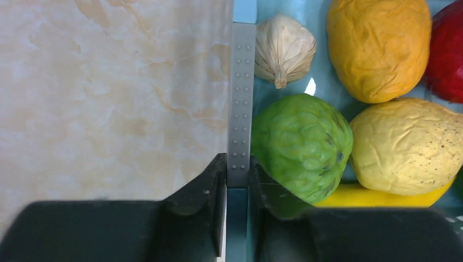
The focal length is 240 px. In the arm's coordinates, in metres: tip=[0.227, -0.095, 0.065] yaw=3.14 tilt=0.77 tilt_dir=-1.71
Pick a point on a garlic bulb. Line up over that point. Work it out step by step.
Garlic bulb: at (284, 49)
Going straight down, the gripper lands at: (235, 161)
Offset right in the image ≈ 0.030 m
Offset up in the image ≈ 0.070 m
Image right, in the arm's axes = (cos(yaw), sin(yaw)) = (cos(3.14), sin(3.14)) = (-1.000, 0.002)
Image up, in the arm's axes = (-sin(yaw), cos(yaw)) = (-0.002, -1.000)
Move = offset right × image right + offset up × image up = 0.030 × (-1.000, 0.002) + 0.070 × (-0.002, -1.000) = (-0.030, -0.070) m
Goal = tip + move = (0.227, -0.095) + (-0.030, -0.070) = (0.197, -0.165) m
Length of the move = √((-0.030)² + (-0.070)²) = 0.076 m
Lined up before moving (within 0.02 m)? 0.076 ≥ 0.02, so no
